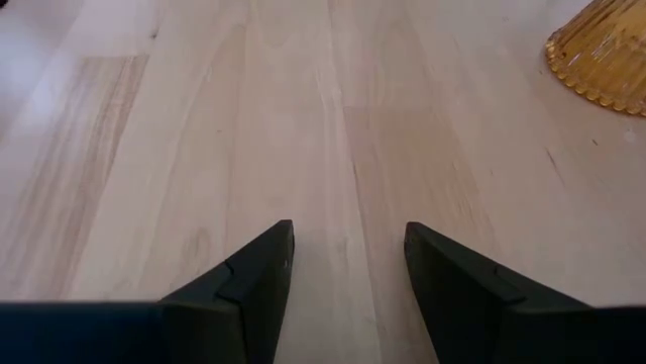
- farther of point (38, 200) and point (463, 116): Point (463, 116).
- the amber holder seen at (606, 51) z distance from camera: 5.9 in.
- distance point (311, 71) to point (463, 116): 2.9 in.
- range delta point (621, 127) minus point (526, 271): 1.4 in.
